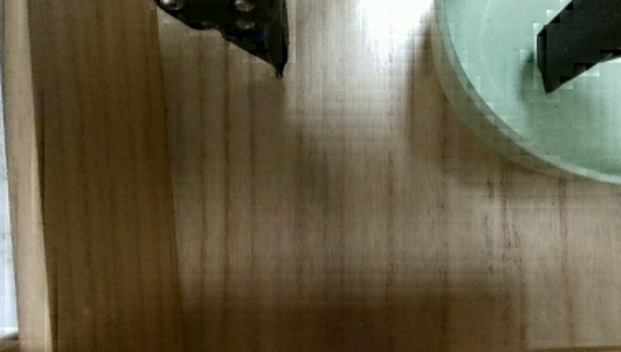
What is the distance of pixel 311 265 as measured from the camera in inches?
7.98

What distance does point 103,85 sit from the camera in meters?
0.161

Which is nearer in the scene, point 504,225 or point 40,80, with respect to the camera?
point 40,80

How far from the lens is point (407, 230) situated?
0.200m

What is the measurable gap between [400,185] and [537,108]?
0.189 feet

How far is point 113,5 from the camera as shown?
17.3cm

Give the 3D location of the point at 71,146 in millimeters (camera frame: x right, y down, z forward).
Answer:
(-66, -8, 140)

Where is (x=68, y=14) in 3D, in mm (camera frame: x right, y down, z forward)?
(-69, -46, 145)

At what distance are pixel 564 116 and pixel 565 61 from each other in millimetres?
30

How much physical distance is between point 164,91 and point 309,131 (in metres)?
0.062

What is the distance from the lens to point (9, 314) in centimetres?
25.2

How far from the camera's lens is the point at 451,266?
0.646 ft

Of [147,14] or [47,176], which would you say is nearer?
[47,176]

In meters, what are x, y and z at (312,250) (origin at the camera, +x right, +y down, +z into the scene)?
(0.001, 0.030, 0.203)

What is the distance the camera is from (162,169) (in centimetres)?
20.0

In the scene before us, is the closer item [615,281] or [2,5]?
[2,5]

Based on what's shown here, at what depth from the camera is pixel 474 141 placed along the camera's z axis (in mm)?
198

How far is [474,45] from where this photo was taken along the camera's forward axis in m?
0.192

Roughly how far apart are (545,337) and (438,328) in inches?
1.53

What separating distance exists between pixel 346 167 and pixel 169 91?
7.8 centimetres

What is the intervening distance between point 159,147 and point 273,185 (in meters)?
0.047
